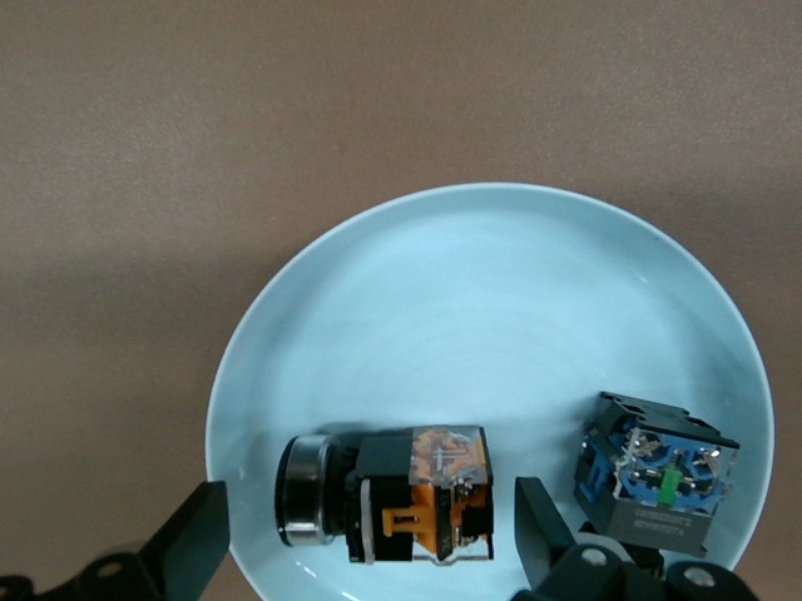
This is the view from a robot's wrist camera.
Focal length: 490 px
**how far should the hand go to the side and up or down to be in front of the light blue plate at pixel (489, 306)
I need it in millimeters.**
right by 39 millimeters and up by 62 millimeters

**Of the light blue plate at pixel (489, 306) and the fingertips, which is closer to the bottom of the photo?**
the fingertips

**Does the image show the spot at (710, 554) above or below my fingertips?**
below

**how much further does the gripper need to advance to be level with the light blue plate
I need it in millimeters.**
6 millimeters

